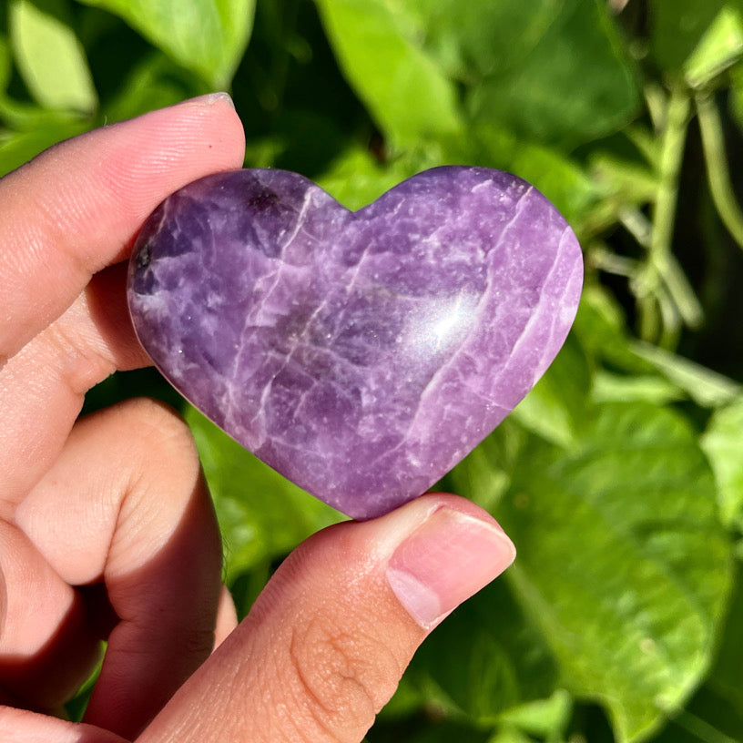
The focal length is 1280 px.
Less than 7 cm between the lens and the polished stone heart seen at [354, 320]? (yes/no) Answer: No.
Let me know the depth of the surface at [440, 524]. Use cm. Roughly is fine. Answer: It's 14 cm away.
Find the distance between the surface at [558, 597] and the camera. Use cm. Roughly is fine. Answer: The depth is 19 cm.
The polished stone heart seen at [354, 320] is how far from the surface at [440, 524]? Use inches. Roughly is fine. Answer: Just about 1 in.
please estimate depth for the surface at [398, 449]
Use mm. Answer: It's about 142 mm away.
